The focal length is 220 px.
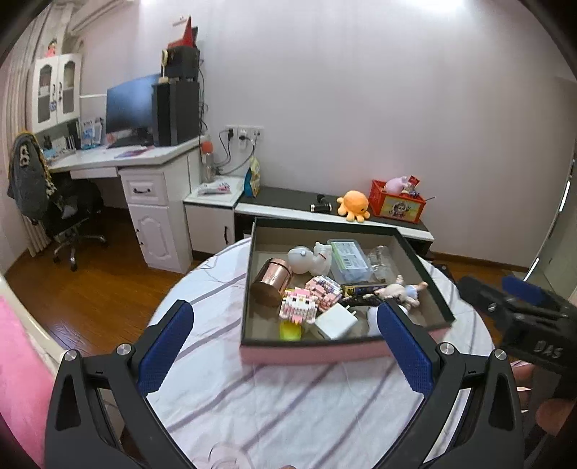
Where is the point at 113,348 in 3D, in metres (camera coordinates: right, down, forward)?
(-0.840, 0.547, 0.751)

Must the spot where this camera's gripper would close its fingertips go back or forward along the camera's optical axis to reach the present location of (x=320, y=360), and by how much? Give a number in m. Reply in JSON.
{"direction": "forward", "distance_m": 0.091}

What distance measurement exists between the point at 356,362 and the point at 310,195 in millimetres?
1218

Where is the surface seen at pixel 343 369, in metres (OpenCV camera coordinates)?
(0.071, 0.157, 0.223)

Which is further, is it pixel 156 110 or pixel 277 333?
pixel 156 110

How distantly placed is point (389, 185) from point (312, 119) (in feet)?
1.99

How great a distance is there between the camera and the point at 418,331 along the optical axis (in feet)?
0.25

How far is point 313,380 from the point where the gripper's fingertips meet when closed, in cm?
15.4

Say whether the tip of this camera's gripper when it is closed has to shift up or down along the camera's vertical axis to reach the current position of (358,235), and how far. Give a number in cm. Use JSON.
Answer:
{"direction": "up", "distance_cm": 3.8}

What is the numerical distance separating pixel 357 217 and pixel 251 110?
88.6 centimetres

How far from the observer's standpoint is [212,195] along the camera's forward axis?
3.877 ft

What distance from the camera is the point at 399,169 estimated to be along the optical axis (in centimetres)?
127.0

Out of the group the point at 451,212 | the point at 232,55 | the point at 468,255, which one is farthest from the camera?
the point at 468,255

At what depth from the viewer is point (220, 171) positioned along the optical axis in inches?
54.66

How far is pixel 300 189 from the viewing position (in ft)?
4.70

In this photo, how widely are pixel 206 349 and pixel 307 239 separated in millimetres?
254

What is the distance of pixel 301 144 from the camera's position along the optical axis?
49.92 inches

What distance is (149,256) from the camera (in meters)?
1.19

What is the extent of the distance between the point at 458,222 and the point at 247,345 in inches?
74.89

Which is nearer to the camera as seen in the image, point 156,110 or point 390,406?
point 390,406

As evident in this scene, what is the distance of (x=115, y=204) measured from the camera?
1.65m

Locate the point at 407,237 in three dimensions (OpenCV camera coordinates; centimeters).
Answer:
(69.3, -0.1, 110.8)

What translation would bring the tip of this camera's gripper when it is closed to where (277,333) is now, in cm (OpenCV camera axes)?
(-0.7, 8.5, 12.9)

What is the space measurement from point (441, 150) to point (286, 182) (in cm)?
111.2

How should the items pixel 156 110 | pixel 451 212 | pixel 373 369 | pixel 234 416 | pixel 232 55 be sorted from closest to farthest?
pixel 234 416 → pixel 373 369 → pixel 156 110 → pixel 232 55 → pixel 451 212

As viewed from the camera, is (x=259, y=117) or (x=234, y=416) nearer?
(x=234, y=416)

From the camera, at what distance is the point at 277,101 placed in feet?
3.71
